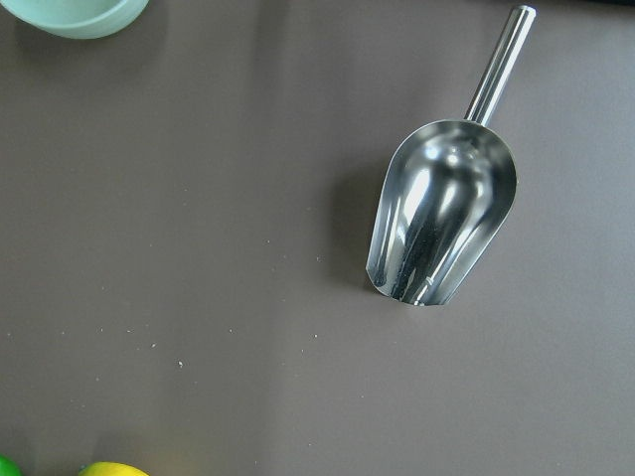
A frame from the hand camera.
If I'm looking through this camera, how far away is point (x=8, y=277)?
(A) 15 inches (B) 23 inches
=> (A) 15 inches
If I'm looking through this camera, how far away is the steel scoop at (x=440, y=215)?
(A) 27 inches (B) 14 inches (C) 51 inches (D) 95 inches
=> (B) 14 inches
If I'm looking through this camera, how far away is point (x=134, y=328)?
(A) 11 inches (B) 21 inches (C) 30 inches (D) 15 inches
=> (D) 15 inches
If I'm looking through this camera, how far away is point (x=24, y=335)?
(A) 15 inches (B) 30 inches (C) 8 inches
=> (A) 15 inches
